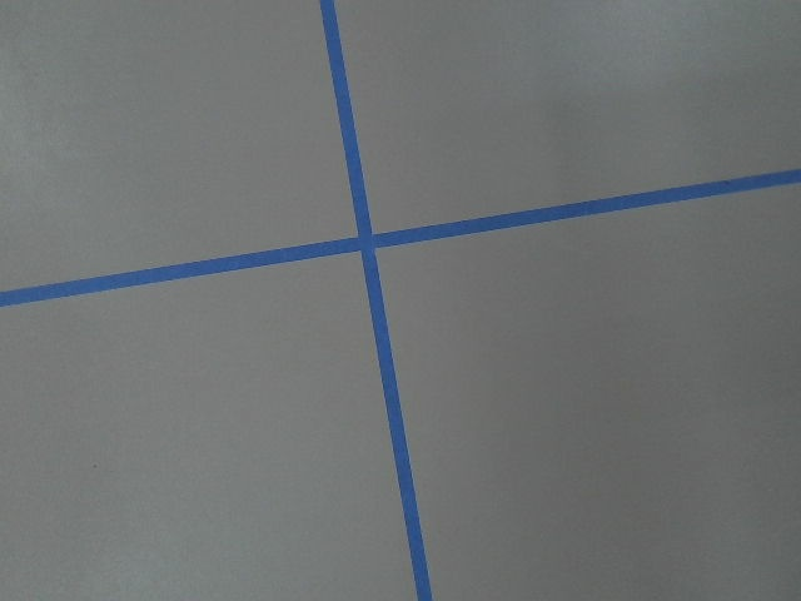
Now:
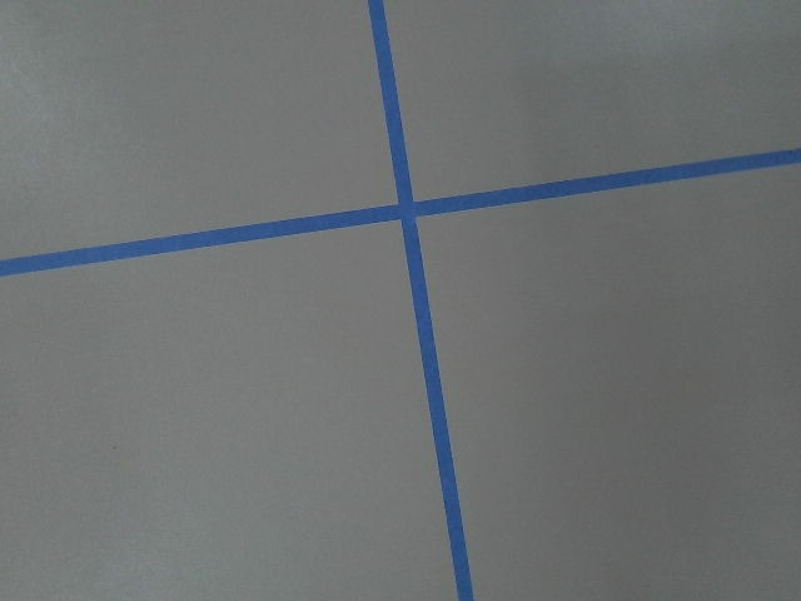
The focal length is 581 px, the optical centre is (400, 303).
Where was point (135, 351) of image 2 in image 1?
[114, 376]
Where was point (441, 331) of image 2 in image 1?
[399, 354]
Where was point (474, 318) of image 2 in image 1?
[431, 342]
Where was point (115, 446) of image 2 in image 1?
[96, 465]
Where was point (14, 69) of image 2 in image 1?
[0, 117]
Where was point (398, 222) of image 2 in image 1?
[358, 253]
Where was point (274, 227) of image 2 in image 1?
[243, 259]
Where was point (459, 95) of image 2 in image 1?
[414, 135]
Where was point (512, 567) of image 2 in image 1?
[469, 575]
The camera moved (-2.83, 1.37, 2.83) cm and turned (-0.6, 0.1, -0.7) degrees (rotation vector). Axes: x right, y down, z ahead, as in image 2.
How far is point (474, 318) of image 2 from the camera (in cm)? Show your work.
In image 1: (431, 342)
Lens distortion: small
With the camera's turn undone = (431, 342) rotated by (0.6, -0.1, 0.7) degrees = (430, 336)
Parallax in x = 430 - 474 = -44 px
Pixels from centre = 430 - 400 = 30 px
Depth = (focal length * move right - pixels from centre * move ahead) / parallax = (581 * (-2.83) - 30 * 2.83) / (-44) = (-1644.23 - 84.9) / (-44) = -1729.13 / (-44) = 39.3 cm
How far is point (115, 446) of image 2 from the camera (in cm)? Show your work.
In image 1: (96, 465)
Lens distortion: small
With the camera's turn undone = (96, 465) rotated by (0.6, -0.1, 0.7) degrees = (94, 455)
Parallax in x = 94 - 115 = -21 px
Pixels from centre = 94 - 400 = -306 px
Depth = (focal length * move right - pixels from centre * move ahead) / parallax = (581 * (-2.83) - (-306) * 2.83) / (-21) = (-1644.23 - (-865.98)) / (-21) = -778.25 / (-21) = 37.1 cm
